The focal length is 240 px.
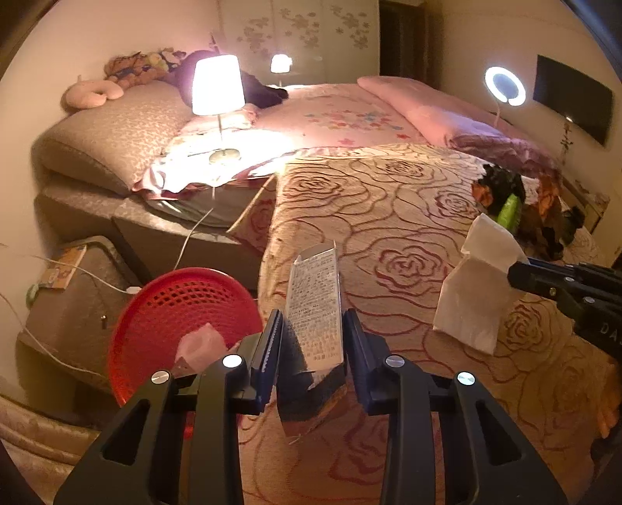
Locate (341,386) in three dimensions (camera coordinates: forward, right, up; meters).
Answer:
(0.088, 0.012, -0.052)

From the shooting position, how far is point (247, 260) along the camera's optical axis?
0.744 metres

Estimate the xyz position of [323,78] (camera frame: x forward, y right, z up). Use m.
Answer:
(2.712, 0.177, 2.559)

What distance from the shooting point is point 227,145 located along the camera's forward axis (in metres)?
0.791

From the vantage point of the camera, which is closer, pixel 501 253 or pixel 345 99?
pixel 501 253

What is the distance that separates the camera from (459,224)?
0.232 metres

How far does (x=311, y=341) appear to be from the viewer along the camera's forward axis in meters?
0.101

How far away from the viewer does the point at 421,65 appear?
243.3 centimetres

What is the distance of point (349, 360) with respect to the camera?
94 mm

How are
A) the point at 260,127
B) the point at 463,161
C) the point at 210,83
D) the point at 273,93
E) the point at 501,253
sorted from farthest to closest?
the point at 273,93 > the point at 260,127 > the point at 210,83 > the point at 463,161 > the point at 501,253

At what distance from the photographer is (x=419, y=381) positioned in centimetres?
6.5

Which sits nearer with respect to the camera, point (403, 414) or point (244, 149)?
point (403, 414)

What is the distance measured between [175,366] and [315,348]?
25.6cm

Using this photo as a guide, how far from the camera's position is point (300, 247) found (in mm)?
211

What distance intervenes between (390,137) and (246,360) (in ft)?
2.964

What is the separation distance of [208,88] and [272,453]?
2.561ft

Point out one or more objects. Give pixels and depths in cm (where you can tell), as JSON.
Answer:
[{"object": "tissue", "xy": [478, 287], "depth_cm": 13.9}, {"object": "lit lamp", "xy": [217, 86], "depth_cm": 52.3}, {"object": "red mesh basket", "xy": [170, 310]}, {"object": "grey nightstand", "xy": [78, 295]}, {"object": "pink wrapper", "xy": [200, 345], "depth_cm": 28.6}, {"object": "long printed carton box", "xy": [315, 307], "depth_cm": 11.6}]

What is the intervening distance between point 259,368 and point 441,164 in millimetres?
400
